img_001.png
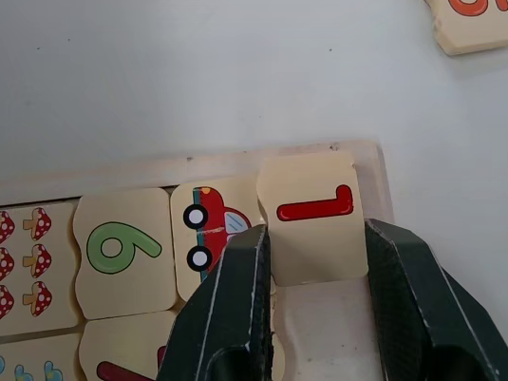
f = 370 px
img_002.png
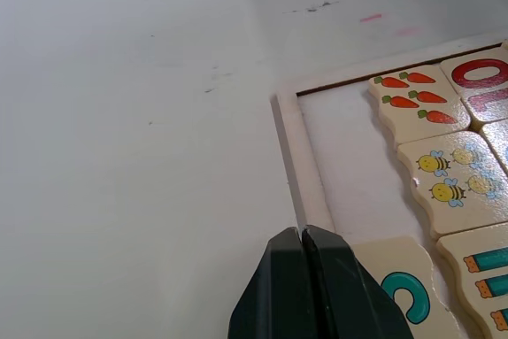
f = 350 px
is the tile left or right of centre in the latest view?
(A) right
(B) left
A
